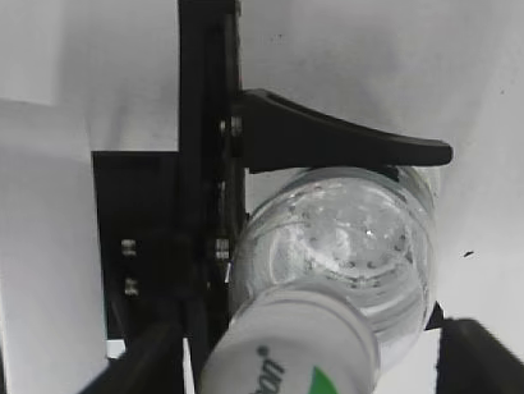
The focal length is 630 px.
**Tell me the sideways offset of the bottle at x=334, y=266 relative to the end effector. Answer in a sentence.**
Lining my fingers up with the bottle takes a sideways move of 0.6cm to the right.

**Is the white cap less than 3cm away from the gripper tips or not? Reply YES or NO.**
YES

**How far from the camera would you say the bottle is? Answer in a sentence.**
The bottle sits 16.0cm from the camera.

